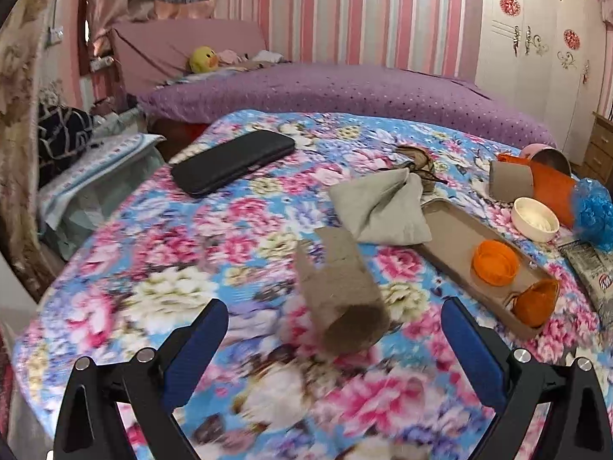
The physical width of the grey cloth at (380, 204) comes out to 3 inches.
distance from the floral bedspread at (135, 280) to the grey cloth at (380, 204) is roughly 8 inches
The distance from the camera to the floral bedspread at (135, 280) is 6 inches.
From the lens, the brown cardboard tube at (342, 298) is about 4 inches away.
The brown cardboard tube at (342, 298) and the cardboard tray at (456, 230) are 6 inches apart.
